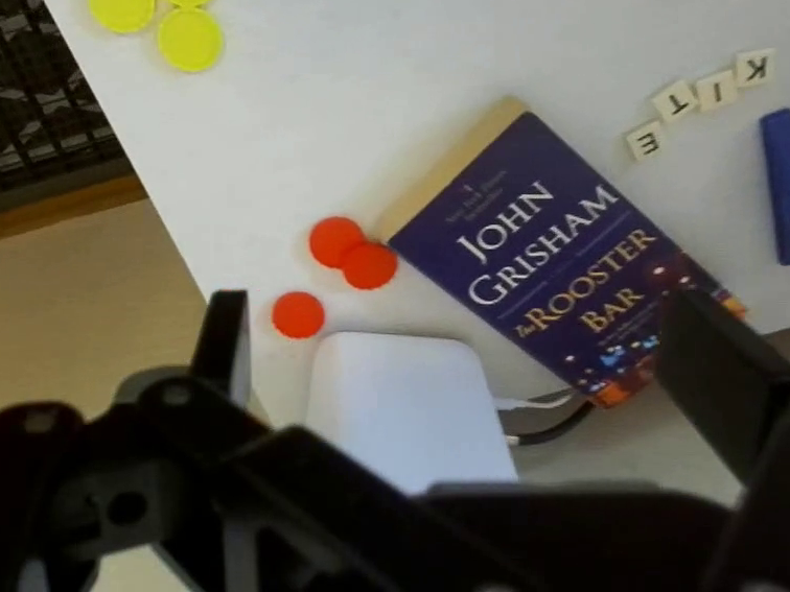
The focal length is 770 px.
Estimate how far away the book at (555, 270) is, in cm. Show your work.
Actual size: about 10.2 cm
Edge pixels: (500, 331), (624, 196)
Size in pixels = sqrt((624 - 500)^2 + (331 - 196)^2) = 183 px
Distance from the camera = focal length * actual size / size in pixels = 770 * 10.2 / 183 = 42.9 cm
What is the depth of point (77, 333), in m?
0.948
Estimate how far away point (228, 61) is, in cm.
39.3
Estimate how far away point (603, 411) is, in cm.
52.5
